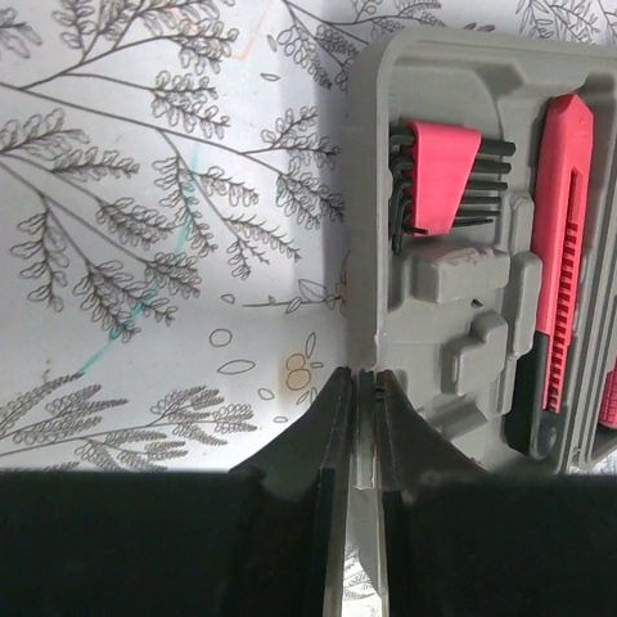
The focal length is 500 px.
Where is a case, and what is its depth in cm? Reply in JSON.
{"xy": [441, 311], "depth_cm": 17.9}
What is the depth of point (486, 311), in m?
0.195
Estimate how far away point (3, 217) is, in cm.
10.5
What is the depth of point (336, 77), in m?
0.140
